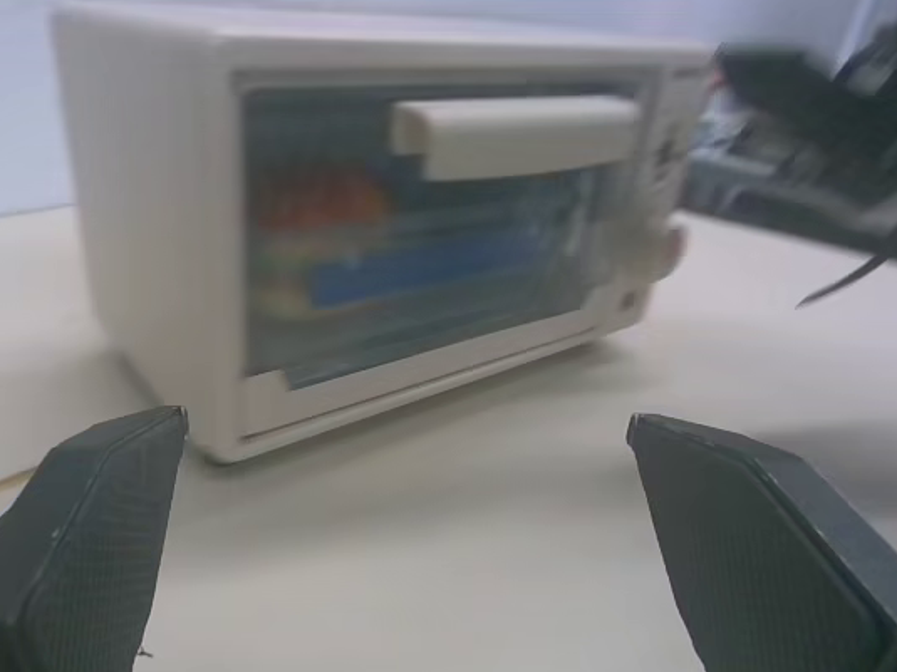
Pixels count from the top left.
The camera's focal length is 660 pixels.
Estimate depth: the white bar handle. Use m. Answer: It's 0.263 m away.
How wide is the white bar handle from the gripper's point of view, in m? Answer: Probably around 0.029 m.
